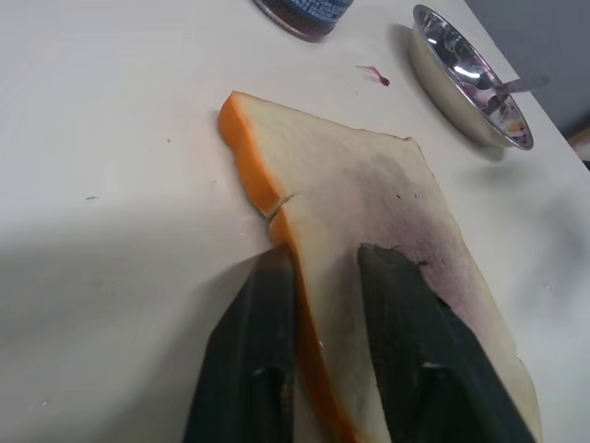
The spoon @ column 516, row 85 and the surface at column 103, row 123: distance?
13.2 in.
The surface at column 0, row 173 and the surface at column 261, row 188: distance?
2.3 in.
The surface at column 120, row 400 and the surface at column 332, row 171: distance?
3.3 in.
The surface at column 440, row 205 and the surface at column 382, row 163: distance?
1.4 in.
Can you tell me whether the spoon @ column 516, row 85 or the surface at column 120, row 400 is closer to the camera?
The surface at column 120, row 400.
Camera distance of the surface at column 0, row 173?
2.9 in.
